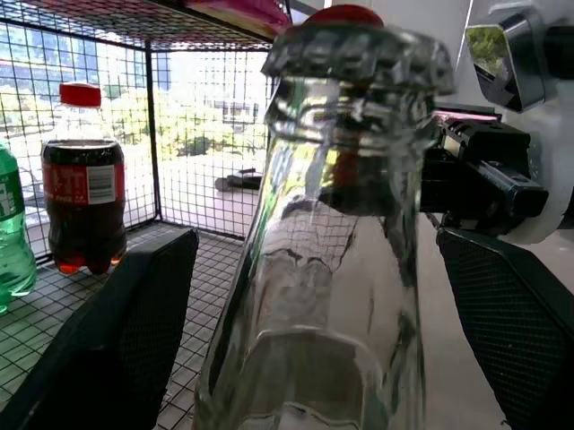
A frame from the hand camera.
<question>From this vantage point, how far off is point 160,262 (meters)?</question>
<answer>Roughly 0.073 meters.</answer>
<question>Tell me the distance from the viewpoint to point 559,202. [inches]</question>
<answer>5.7 inches.</answer>
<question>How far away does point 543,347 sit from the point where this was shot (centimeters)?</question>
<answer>The camera is 6.0 centimeters from point 543,347.</answer>
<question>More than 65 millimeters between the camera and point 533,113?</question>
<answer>Yep.</answer>
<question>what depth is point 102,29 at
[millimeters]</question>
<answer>Estimated at 301 millimeters.</answer>
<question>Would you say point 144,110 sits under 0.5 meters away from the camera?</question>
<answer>Yep.</answer>
